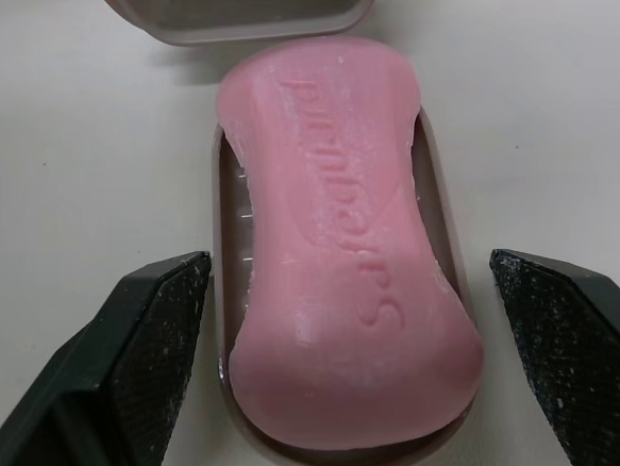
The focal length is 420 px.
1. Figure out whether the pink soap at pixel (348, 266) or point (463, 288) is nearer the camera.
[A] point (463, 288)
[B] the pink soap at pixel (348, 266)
[B]
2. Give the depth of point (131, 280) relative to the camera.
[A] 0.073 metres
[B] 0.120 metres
[A]
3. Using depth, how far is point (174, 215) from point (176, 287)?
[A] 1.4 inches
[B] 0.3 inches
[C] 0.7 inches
[A]
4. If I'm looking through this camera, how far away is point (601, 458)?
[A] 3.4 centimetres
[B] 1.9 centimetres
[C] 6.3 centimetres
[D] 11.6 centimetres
[C]
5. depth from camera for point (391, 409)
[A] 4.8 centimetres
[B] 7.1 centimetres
[B]
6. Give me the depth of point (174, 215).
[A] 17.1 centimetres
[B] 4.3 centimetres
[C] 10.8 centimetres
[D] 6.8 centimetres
[C]
